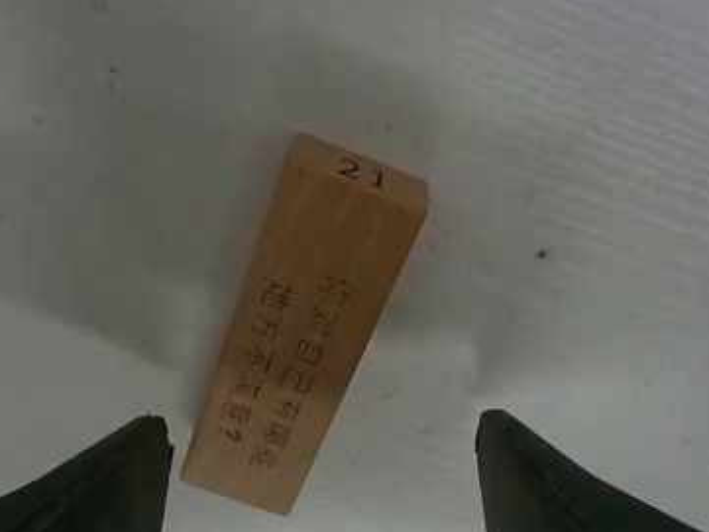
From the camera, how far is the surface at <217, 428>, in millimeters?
155 mm.
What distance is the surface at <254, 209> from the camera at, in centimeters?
14.4 cm.
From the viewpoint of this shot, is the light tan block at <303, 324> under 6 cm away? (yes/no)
No.
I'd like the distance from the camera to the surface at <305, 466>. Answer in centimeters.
15.6 cm.
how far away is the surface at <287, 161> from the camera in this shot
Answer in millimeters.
128 mm.
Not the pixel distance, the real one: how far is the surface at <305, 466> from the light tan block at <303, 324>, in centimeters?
3.5 cm.
